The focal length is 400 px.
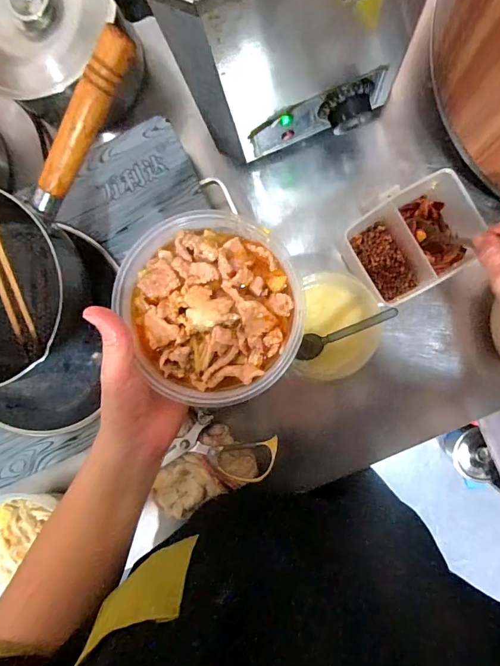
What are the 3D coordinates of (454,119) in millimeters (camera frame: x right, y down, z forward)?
(197, -202, 389)

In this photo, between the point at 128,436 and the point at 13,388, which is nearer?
the point at 128,436

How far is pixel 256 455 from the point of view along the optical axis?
0.471 metres

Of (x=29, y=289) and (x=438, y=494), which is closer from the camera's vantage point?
(x=29, y=289)

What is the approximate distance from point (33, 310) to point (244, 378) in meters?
0.274

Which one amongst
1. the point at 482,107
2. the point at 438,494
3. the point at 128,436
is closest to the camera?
the point at 128,436

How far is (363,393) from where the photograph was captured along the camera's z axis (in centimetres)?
48.7

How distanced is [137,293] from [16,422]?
10.08 inches

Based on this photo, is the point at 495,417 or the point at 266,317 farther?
the point at 495,417

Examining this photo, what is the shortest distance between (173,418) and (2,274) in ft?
0.706

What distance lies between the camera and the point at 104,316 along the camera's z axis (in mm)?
296

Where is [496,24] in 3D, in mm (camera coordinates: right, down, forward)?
(178, -220, 293)

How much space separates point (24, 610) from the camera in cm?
31.0

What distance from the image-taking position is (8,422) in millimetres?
462

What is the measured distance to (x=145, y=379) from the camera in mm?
319

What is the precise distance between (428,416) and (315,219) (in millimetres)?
271

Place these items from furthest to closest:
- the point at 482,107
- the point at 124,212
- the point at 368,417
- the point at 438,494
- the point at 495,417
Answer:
the point at 438,494, the point at 495,417, the point at 368,417, the point at 124,212, the point at 482,107

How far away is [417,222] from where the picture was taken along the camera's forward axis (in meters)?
0.419

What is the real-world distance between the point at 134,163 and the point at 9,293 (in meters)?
0.178

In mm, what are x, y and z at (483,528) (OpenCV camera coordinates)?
(693, 580, 1130)

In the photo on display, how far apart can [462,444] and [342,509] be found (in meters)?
0.818

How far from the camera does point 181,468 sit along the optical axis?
1.521 ft

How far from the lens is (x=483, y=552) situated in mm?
1115
